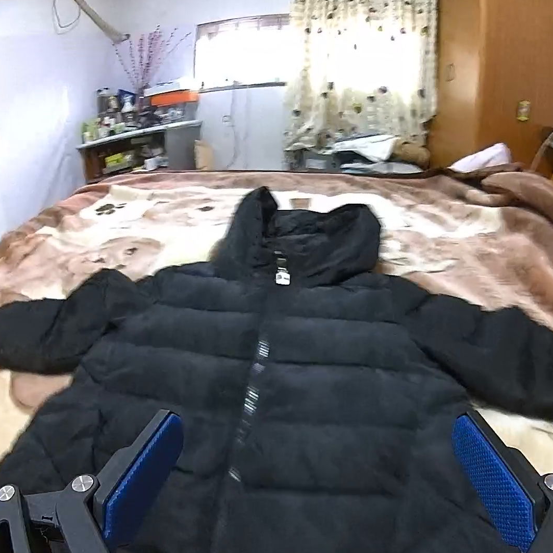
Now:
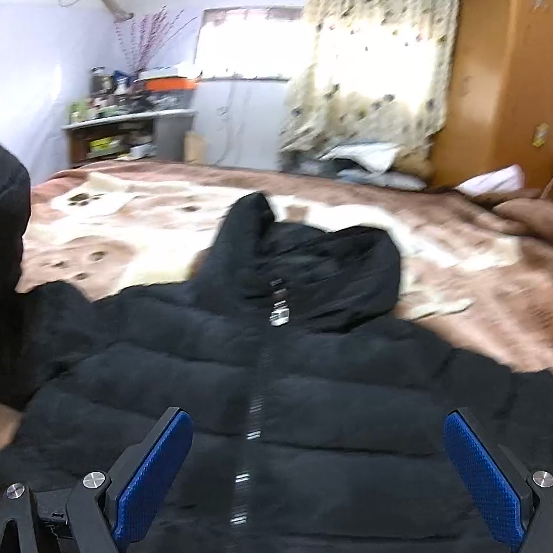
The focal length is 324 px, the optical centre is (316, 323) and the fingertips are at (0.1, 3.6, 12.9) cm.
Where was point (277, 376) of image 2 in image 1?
[279, 318]
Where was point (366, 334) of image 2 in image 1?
[352, 285]
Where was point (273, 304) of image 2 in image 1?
[276, 269]
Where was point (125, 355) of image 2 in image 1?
[163, 311]
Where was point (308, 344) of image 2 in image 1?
[304, 295]
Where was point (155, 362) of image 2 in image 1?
[186, 314]
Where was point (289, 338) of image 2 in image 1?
[290, 292]
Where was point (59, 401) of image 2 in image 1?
[111, 348]
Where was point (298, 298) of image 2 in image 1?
[295, 263]
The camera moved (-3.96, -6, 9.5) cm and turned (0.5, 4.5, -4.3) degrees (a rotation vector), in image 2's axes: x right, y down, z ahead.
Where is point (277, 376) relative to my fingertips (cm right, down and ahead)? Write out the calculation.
Match in image 1: (279, 318)
Lens distortion: small
With the camera's turn undone = (279, 318) rotated by (-0.5, -4.5, 4.3) degrees = (253, 317)
Shift in y = 317 - 376 = -59 px
Pixels from centre = 317 - 323 = -6 px
Depth = (focal length * move down - pixels from centre * move ahead) / shift = (324 * (-6) - (-6) * 9.5) / (-59) = (-1944 - (-57)) / (-59) = -1887 / (-59) = 32.0 cm
Right of the camera = (x - centre x) * depth / focal length = (277 - 316) * 32.0 / 324 = -3.9 cm
Down from the camera = (y - centre y) * depth / focal length = (376 - 323) * 32.0 / 324 = 5.2 cm
From the fingertips = (right, down, depth) - fingertips = (-3.9, 5.2, 32.0) - (0.1, 3.6, 12.9) = (-4.0, 1.6, 19.1) cm
Between the fingers? no
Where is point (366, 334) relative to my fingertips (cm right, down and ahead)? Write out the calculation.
Match in image 1: (352, 285)
Lens distortion: small
With the camera's turn undone = (352, 285) rotated by (-0.5, -4.5, 4.3) degrees = (329, 290)
Shift in y = 290 - 334 = -44 px
Pixels from centre = 290 - 323 = -33 px
Depth = (focal length * move down - pixels from centre * move ahead) / shift = (324 * (-6) - (-33) * 9.5) / (-44) = (-1944 - (-313.5)) / (-44) = -1630.5 / (-44) = 37.1 cm
Right of the camera = (x - centre x) * depth / focal length = (366 - 316) * 37.1 / 324 = 5.7 cm
Down from the camera = (y - centre y) * depth / focal length = (334 - 323) * 37.1 / 324 = 1.3 cm
From the fingertips = (right, down, depth) - fingertips = (5.7, 1.3, 37.1) - (0.1, 3.6, 12.9) = (5.6, -2.3, 24.2) cm
Between the fingers? no
